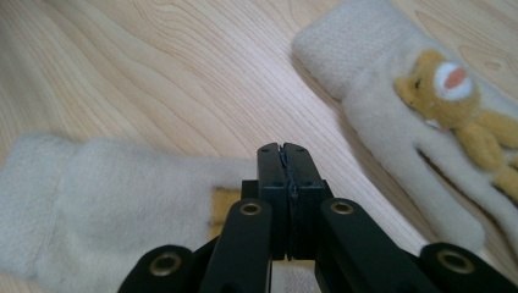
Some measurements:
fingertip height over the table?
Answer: 0.048 m
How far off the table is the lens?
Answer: 0.158 m
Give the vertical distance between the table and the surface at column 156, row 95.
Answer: 0.000 m
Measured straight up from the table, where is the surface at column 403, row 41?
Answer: 0.016 m
